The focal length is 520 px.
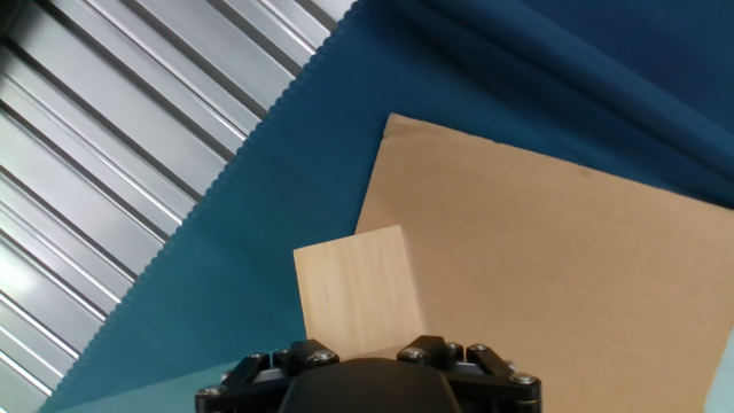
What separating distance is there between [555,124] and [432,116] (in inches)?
3.38

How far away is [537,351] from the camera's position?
38.5 cm

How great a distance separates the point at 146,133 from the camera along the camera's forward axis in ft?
1.238

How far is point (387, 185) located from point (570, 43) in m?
0.149

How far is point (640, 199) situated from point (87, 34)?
409mm

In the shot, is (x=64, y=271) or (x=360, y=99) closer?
(x=360, y=99)

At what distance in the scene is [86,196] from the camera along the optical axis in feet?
1.265

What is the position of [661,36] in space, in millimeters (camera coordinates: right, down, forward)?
(200, -123, 358)

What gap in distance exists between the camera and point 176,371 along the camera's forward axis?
15.83 inches

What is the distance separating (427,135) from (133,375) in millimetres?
290

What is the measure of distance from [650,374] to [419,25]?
305 mm

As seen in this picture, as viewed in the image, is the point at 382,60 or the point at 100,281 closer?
the point at 382,60

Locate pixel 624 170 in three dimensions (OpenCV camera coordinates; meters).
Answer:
(0.179, -0.031, 0.368)

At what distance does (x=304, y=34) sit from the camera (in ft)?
1.194

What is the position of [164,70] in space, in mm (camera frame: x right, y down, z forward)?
(-148, -102, 371)

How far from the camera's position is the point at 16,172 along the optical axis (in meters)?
0.384

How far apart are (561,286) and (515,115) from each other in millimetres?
128

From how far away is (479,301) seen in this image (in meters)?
0.382

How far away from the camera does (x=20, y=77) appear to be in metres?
0.374

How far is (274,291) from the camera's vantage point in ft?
1.280

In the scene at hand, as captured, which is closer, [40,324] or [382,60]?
[382,60]
